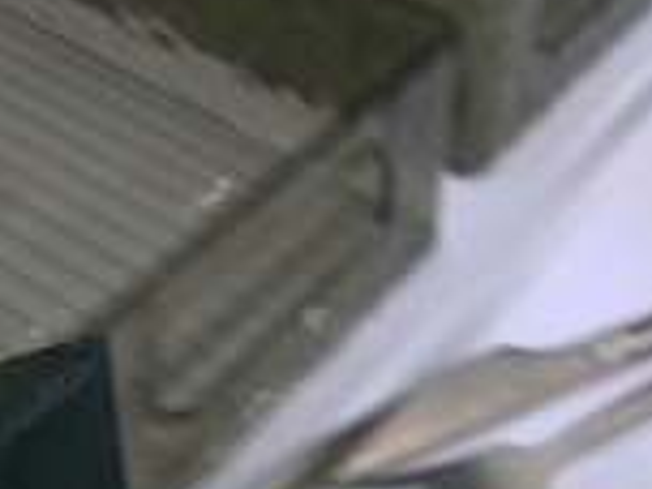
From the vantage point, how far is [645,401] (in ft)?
0.807

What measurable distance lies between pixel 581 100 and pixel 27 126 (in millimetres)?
195

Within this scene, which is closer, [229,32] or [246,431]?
[246,431]

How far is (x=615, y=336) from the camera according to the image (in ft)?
0.859

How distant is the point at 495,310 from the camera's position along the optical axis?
0.897ft

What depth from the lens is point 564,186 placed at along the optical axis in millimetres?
310

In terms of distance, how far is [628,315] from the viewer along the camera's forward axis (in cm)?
27.0

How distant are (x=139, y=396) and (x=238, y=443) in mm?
52

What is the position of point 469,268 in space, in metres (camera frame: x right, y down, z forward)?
(0.045, 0.007, 0.286)

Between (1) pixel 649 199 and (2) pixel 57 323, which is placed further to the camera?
(1) pixel 649 199

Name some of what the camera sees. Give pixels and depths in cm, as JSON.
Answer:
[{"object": "knife", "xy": [594, 358], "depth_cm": 25.7}, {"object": "fork", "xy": [508, 478], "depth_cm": 23.3}]

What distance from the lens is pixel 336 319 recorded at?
0.849 ft

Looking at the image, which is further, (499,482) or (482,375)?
(482,375)

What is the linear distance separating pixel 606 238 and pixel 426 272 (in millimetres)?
61

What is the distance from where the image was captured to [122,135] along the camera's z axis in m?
0.336

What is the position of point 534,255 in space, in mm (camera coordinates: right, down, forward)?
(66, 3, 289)

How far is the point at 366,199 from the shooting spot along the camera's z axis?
24.2 cm

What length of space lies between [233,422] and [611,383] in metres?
0.104
